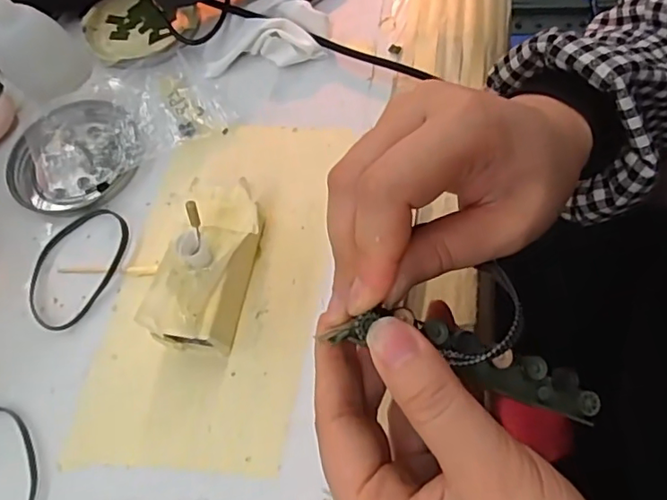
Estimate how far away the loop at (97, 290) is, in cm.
31.7
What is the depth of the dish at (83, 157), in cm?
34.7
